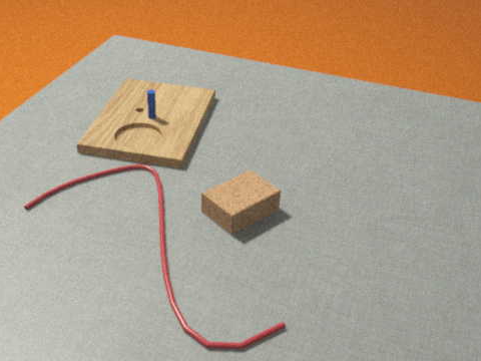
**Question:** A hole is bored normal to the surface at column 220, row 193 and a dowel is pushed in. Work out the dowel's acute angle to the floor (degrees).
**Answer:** 90

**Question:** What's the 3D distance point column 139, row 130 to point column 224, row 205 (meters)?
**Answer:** 0.162

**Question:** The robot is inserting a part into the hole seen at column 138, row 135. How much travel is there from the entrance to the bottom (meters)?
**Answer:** 0.005

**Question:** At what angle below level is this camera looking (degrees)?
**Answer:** 36

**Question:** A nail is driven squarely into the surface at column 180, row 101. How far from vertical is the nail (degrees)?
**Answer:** 0

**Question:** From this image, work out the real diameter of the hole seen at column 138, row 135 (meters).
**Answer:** 0.047

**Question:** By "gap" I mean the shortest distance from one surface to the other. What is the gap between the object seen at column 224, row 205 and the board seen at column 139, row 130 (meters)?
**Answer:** 0.061

